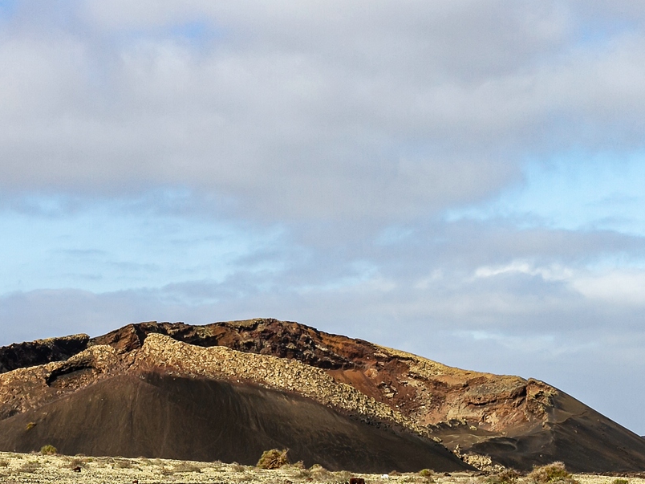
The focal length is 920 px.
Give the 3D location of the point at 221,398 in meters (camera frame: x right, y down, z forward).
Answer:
(-7.59, 11.93, 70.30)

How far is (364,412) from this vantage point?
74896 millimetres

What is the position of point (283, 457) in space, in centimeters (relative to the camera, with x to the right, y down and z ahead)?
(-220, 1231, 5250)

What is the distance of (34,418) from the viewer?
67.8 meters

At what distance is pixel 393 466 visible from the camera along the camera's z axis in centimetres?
6293

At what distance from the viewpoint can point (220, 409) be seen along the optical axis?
68.7 metres

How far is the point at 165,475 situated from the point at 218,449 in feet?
81.6

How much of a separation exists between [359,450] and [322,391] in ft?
38.7

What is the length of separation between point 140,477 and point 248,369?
3863cm

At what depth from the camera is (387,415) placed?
257ft

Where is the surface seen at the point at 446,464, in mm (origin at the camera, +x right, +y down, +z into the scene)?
(9273, 16676, 67949)

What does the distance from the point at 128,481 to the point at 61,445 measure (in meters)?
31.2

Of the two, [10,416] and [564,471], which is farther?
[10,416]

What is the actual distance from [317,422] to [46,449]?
20.1 metres

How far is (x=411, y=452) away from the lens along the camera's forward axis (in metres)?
67.2

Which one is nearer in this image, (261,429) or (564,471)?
(564,471)

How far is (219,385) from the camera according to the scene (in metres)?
72.1

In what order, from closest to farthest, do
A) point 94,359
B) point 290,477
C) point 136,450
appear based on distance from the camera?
1. point 290,477
2. point 136,450
3. point 94,359

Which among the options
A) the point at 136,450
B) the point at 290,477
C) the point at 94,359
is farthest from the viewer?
the point at 94,359

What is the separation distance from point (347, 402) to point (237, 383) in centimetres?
937

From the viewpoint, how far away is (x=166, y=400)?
6834cm

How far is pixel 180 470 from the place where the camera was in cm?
4226

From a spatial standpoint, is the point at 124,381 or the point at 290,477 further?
the point at 124,381
